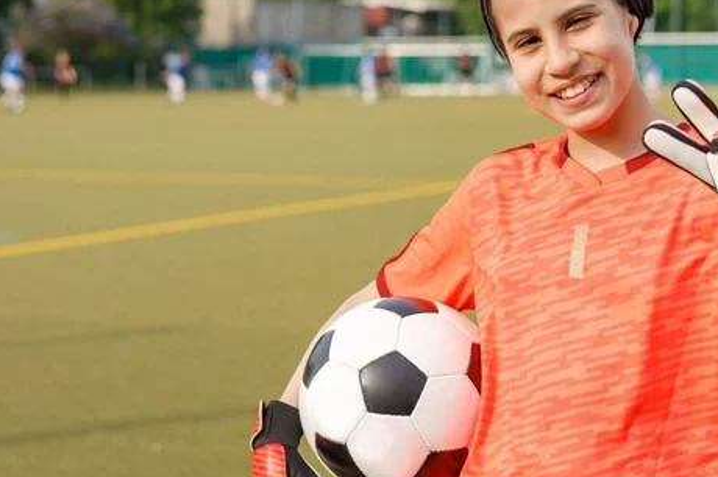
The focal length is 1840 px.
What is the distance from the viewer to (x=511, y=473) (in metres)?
2.48

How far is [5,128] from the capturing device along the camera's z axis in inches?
1347

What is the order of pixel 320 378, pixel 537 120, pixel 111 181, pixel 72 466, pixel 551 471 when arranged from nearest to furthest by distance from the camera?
pixel 551 471, pixel 320 378, pixel 72 466, pixel 111 181, pixel 537 120

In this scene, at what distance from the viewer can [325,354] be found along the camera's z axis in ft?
9.80

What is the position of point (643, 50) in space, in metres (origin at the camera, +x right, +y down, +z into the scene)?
(10.22, -6.75, 65.71)

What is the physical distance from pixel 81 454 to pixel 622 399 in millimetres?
4479

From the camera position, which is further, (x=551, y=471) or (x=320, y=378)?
(x=320, y=378)

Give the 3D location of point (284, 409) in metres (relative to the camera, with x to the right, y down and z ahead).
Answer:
(-0.12, 0.27, 2.88)

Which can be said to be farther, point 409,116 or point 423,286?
point 409,116

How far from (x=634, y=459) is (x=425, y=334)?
0.56m

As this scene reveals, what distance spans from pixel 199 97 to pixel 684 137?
192 ft

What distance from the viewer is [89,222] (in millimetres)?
15326

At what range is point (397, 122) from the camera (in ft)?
120

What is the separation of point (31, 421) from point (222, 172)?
1421 cm

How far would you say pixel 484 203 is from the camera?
2637mm

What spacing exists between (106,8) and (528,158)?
2813 inches

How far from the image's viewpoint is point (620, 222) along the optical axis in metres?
2.45

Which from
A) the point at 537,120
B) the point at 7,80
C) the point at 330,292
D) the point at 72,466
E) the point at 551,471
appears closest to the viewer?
the point at 551,471

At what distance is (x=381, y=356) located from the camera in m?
2.92

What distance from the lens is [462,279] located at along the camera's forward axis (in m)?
2.79

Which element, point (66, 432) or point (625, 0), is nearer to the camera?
point (625, 0)

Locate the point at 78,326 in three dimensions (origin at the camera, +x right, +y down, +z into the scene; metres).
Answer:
(-1.44, 0.45, 9.56)

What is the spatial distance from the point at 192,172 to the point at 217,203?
14.3ft
